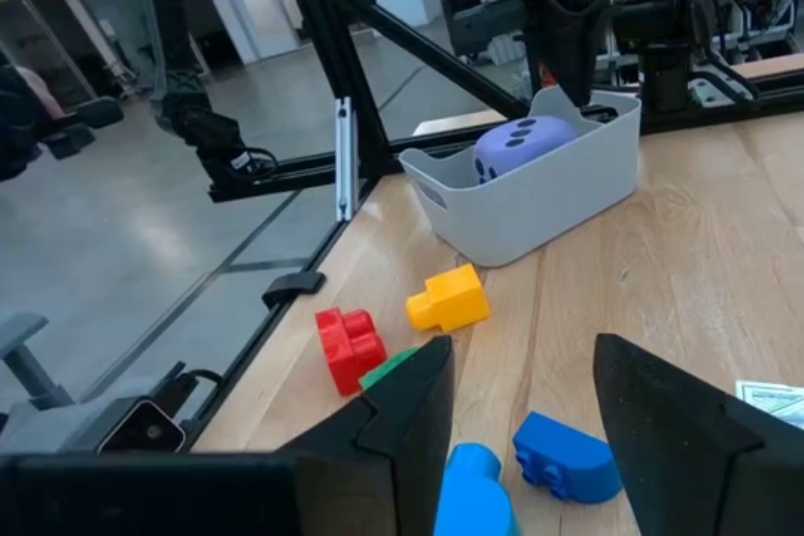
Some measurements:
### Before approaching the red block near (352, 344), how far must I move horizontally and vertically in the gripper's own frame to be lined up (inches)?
The sideways and vertical offset from the gripper's axis to the red block near (352, 344) is 3.8 in left and 4.2 in down.

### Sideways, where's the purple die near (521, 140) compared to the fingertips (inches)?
The sideways correction needed to align the end effector with the purple die near (521, 140) is 1.1 in right.

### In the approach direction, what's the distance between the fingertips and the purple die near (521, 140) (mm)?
The forward distance from the fingertips along the approach axis to the purple die near (521, 140) is 309 mm.

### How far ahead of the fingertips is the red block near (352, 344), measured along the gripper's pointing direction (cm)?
The approach depth from the fingertips to the red block near (352, 344) is about 19.4 cm.

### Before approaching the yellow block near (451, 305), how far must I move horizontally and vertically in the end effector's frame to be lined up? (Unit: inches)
Aligning the claw with the yellow block near (451, 305) in the gripper's frame takes 1.1 in left and 3.6 in down.

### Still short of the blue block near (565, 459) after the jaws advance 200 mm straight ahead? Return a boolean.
False

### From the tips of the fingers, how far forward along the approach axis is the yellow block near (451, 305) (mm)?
For the fingertips to be even with the yellow block near (451, 305), the arm must advance 220 mm.

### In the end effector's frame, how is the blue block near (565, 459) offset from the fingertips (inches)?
Measured from the fingertips in gripper coordinates, the blue block near (565, 459) lies 1.2 in right, 4.1 in down and 3.1 in forward.

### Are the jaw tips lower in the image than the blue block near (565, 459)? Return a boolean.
False.

